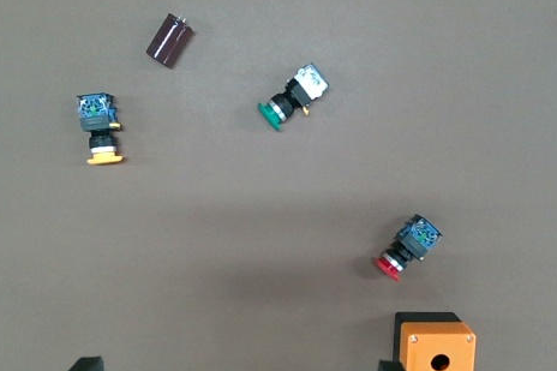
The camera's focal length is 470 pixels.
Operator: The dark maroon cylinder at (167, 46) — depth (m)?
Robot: about 0.511 metres
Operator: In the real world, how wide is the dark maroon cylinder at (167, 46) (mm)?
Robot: about 32 millimetres
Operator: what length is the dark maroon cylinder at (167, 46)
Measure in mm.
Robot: about 54 millimetres
